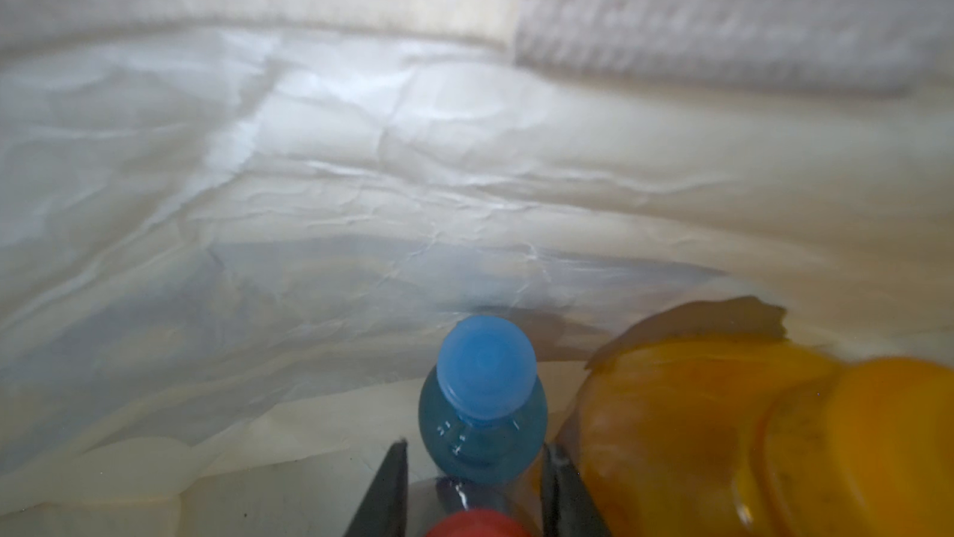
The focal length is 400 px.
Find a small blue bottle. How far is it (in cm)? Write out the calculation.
Position in the image: (483, 413)
Endpoints: (424, 384), (547, 415)
Span in pixels = √((547 - 424)² + (415 - 384)²) = 127 px
Physical span ≈ 4.3 cm
Depth = focal length · physical span / span in pixels = 400 · 4.3 / 127 = 13.5 cm
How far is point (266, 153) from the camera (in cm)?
6.7
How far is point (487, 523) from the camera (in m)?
0.076
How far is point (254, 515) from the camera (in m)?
0.240
